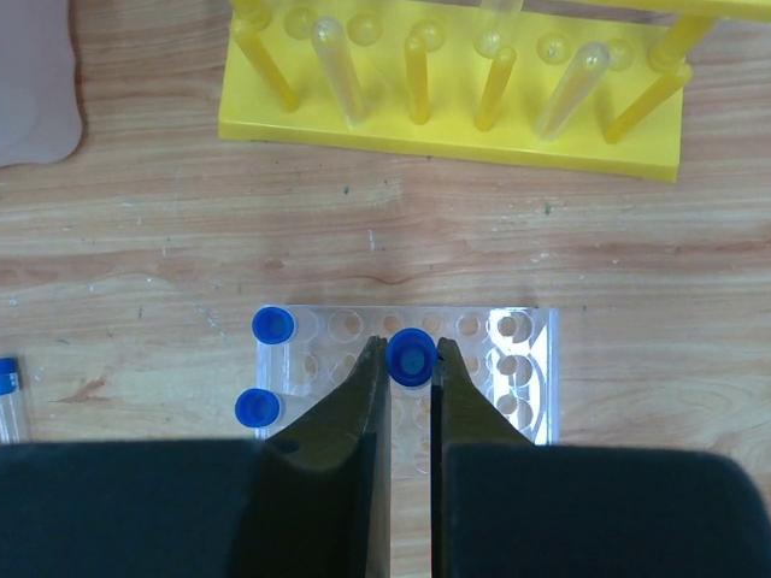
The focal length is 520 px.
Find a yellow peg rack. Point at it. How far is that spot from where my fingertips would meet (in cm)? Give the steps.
Where the fingertips would meet: pixel (417, 354), depth ≈ 14.9 cm
Yellow peg rack: pixel (359, 93), depth ≈ 23.0 cm
Forward = object depth - fingertip depth = 23.0 - 14.9 = 8.1 cm
Right of the fingertips ≈ -2.9 cm
Down from the fingertips ≈ -10.5 cm
Distance = sqrt(forward^2 + right^2 + down^2) = sqrt(8.1^2 + (-2.9)^2 + (-10.5)^2) = 13.6 cm
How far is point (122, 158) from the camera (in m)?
0.265
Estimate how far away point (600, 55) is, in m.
0.182
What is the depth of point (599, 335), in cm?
26.2
